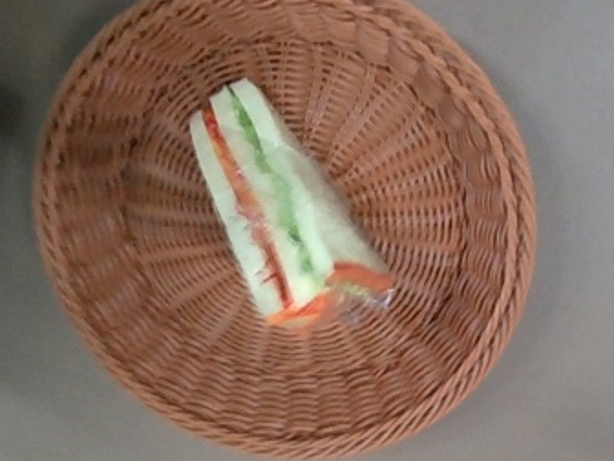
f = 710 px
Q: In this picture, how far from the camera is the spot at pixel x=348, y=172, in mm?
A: 432 mm.
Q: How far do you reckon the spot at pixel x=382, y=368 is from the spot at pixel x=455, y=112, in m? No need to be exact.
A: 0.17 m.
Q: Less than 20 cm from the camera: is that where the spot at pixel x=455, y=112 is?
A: No.
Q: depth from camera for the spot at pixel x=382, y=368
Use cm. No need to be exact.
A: 46 cm.
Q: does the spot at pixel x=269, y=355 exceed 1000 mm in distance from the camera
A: No.
